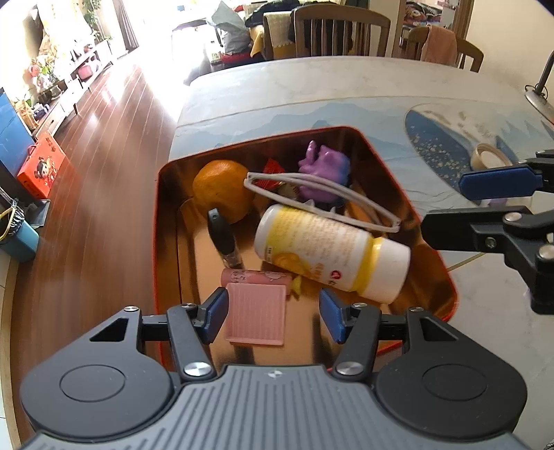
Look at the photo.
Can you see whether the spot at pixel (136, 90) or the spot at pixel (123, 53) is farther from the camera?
The spot at pixel (123, 53)
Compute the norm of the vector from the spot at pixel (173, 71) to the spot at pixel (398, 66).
~2.601m
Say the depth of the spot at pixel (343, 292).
~0.192m
